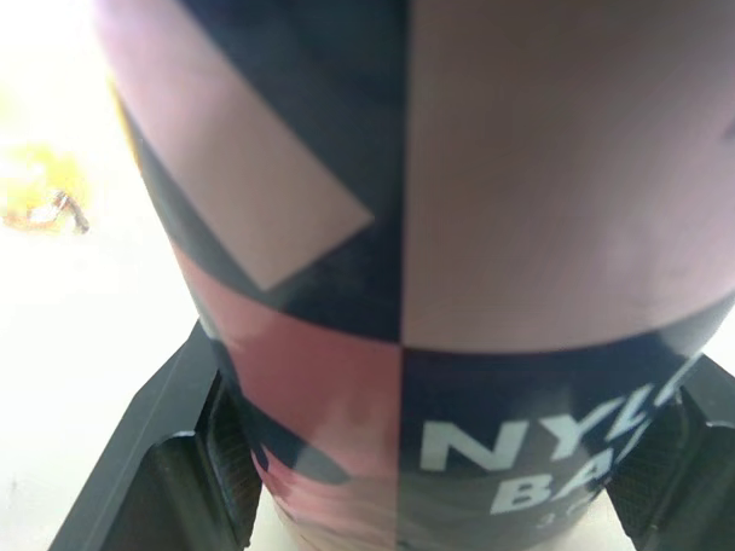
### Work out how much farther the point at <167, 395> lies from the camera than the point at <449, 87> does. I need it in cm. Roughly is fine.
3 centimeters

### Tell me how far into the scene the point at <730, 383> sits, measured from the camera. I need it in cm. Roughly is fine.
6 centimeters

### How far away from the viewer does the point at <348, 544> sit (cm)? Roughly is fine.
7 centimeters

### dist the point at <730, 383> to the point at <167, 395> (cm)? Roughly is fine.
7 centimeters

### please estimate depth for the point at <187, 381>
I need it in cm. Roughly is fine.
6 centimeters

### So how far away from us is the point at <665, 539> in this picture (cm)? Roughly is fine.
6 centimeters

